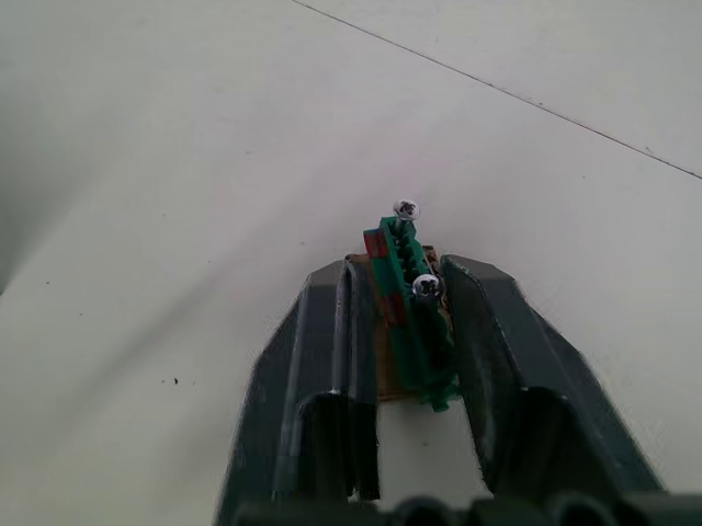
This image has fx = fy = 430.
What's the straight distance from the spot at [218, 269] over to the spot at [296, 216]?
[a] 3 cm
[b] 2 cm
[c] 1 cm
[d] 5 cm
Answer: a
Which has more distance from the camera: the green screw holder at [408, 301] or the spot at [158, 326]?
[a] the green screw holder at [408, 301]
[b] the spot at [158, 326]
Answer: b
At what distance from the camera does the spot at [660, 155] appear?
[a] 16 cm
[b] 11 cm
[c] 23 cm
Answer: a
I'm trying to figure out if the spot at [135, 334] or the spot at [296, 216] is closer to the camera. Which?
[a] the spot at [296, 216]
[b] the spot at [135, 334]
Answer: b
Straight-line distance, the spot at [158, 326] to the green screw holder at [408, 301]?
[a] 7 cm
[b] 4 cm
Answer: a
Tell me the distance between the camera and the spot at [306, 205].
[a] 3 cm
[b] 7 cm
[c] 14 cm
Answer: c
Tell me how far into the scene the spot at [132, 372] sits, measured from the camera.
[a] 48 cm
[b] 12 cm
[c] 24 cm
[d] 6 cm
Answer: b
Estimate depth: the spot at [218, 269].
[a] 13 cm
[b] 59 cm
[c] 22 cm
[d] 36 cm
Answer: a
